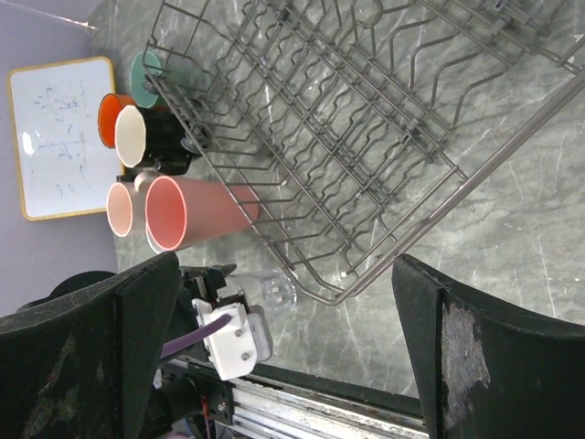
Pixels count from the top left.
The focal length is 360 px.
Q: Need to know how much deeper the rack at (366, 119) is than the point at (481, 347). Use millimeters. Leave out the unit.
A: 311
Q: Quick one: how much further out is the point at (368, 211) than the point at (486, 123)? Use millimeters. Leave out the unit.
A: 79
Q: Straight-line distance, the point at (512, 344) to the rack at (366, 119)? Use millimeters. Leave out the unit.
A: 350
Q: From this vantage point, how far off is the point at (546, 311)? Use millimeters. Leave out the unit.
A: 302
